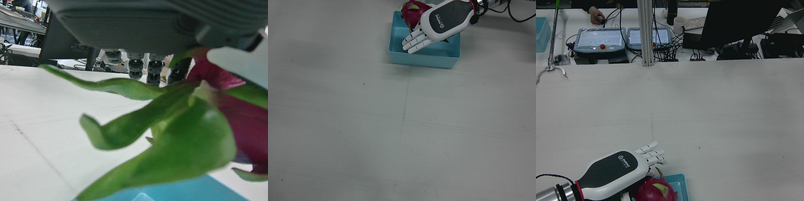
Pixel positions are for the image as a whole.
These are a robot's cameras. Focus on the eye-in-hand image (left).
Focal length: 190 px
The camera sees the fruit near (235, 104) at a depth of 11.6 cm.
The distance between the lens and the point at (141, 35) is 8.5 cm.
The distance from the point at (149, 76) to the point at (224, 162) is 9.3 cm.
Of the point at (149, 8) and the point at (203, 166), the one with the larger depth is the point at (203, 166).
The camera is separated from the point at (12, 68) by 69.1 cm.
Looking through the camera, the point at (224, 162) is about 10.8 cm away.
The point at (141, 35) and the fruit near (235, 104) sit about 7.2 cm from each other.
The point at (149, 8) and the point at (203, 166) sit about 8.5 cm from each other.
